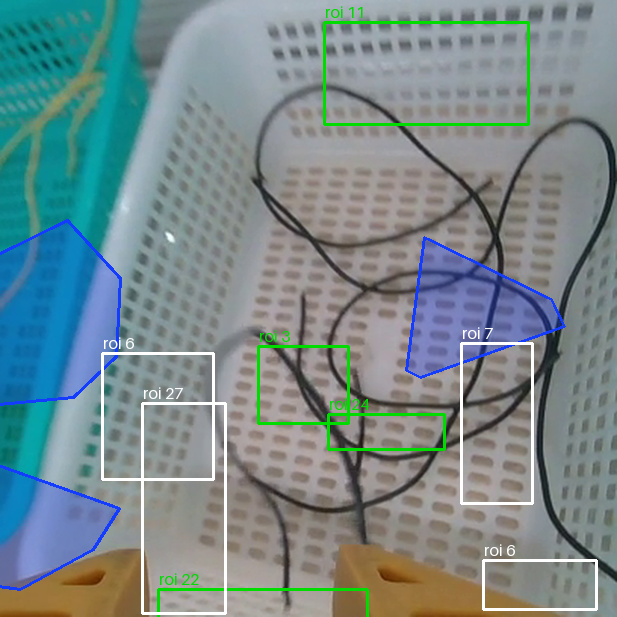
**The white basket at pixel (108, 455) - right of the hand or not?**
no

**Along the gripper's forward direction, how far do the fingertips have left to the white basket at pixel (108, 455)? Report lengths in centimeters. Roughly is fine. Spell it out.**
eighteen centimetres

